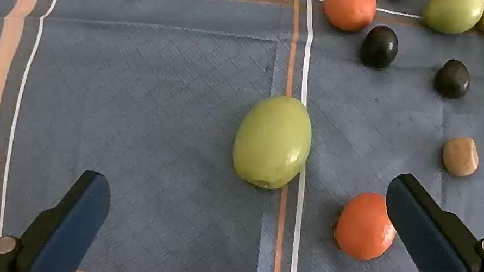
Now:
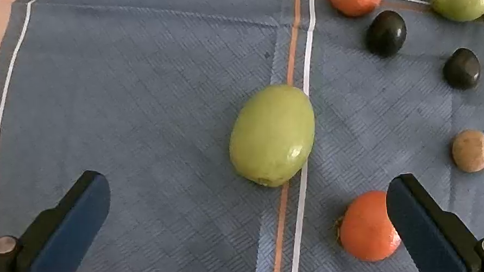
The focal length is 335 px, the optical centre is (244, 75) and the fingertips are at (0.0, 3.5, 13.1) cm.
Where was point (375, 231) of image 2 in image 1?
[369, 232]
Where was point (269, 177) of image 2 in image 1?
[269, 180]
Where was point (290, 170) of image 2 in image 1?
[288, 173]
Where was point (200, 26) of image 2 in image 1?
[205, 41]
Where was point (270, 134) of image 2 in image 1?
[270, 141]
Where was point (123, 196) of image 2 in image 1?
[131, 200]
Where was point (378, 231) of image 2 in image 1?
[372, 232]
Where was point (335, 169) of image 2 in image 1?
[331, 174]
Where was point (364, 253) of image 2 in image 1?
[359, 253]
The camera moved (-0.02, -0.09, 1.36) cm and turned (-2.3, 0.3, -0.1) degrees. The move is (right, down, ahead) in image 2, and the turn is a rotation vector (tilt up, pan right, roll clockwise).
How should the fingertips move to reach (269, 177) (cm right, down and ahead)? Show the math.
Same point in image 1: (269, 180)
Lens distortion: too large to triangulate
Depth: about 14.9 cm
Right of the camera: about 1.2 cm
Down from the camera: about 4.7 cm
Offset = (right, down, depth) - fingertips = (1.2, 4.7, 14.9) - (0.0, 3.5, 13.1) = (1.2, 1.2, 1.8) cm
Between the fingers? maybe
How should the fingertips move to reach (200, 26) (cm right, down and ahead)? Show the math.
Same point in image 1: (205, 41)
Lens distortion: small
With the camera's turn undone = (205, 41) rotated by (2.3, -0.3, 0.1) degrees = (203, 27)
Disparity in x = 203 - 200 = 3 px, too small to triangulate
Depth: about 20.5 cm
Right of the camera = (x - centre x) * depth / focal length = (200 - 244) * 20.5 / 335 = -2.7 cm
Down from the camera = (y - centre y) * depth / focal length = (26 - 75) * 20.5 / 335 = -3.0 cm
Offset = (right, down, depth) - fingertips = (-2.7, -3.0, 20.5) - (0.0, 3.5, 13.1) = (-2.7, -6.5, 7.4) cm
Between the fingers? no
